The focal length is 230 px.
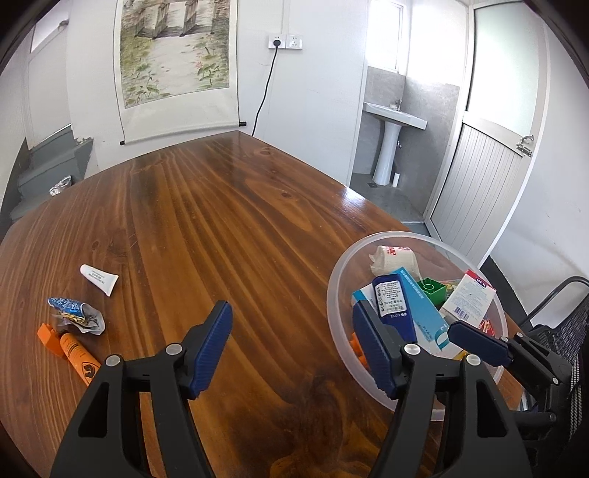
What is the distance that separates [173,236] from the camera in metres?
0.292

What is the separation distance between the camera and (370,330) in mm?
91

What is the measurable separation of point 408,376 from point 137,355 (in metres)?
0.224

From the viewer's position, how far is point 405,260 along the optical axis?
8.84 inches

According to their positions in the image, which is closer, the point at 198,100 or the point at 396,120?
the point at 198,100

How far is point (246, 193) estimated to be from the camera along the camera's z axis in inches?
14.99

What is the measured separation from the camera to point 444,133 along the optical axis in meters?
1.282

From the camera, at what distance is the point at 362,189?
2021mm

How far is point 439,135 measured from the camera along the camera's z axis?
134.9 cm

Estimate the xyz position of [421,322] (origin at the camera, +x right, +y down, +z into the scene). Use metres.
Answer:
(0.118, 0.070, 0.172)

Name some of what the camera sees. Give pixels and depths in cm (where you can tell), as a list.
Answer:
- orange tube [73, 349]
- white tube [99, 279]: 20.7 cm
- dark blue tube [392, 305]: 16.9 cm
- clear plastic bowl [338, 294]
- black mesh chair [570, 334]
- foil wrapper [73, 313]

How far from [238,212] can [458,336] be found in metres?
0.319

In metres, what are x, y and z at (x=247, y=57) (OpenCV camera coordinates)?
(-0.212, -0.934, 0.822)

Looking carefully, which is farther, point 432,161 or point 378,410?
point 432,161

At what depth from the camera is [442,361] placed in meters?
0.065

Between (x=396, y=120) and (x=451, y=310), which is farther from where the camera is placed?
(x=396, y=120)

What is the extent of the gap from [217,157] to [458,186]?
4.772ft

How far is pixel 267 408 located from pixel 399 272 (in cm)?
17.8
